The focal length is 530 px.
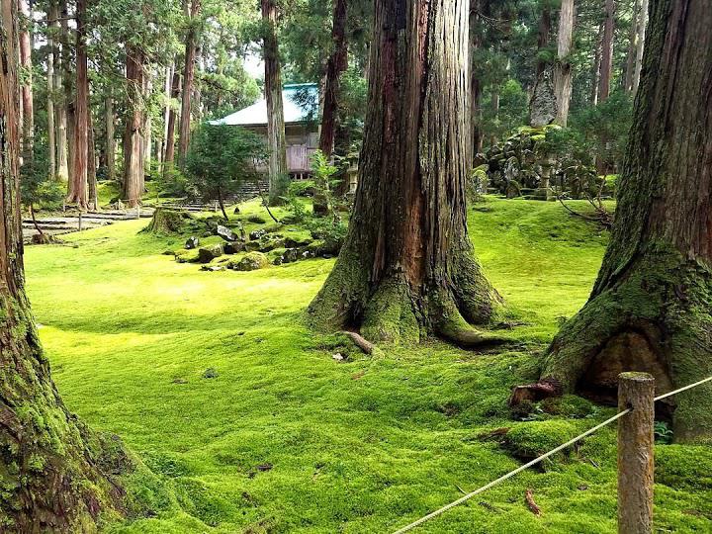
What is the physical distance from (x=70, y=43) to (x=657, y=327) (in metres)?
19.5

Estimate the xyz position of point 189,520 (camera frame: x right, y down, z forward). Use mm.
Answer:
(-611, 930, 1933)

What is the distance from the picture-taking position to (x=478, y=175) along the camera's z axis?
49.6 feet

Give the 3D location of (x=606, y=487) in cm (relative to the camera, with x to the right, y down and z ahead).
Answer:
(102, 90, 214)

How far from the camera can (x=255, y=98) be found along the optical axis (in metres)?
35.7

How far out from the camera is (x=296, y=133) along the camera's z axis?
26.4 meters

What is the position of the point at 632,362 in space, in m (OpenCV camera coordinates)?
(1.41, 0.49, 2.69)

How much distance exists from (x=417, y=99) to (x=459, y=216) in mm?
1108

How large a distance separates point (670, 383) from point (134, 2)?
16849mm

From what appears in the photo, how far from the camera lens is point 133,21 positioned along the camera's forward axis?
50.1 ft

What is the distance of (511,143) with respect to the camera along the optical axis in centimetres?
1722

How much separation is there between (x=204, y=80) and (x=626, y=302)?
3035 centimetres

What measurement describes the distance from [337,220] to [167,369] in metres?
7.14

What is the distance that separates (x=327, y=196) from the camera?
11133 mm

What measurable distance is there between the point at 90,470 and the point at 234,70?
34.6m

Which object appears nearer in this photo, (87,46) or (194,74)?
(87,46)

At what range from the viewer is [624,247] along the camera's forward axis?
295 centimetres

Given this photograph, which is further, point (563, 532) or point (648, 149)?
point (648, 149)

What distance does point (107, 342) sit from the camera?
5.76m

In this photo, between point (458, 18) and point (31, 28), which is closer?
point (458, 18)

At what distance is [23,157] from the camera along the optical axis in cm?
1507

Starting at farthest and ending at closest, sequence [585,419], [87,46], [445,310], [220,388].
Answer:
[87,46]
[445,310]
[220,388]
[585,419]

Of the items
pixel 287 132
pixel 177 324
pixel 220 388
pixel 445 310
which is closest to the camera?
pixel 220 388
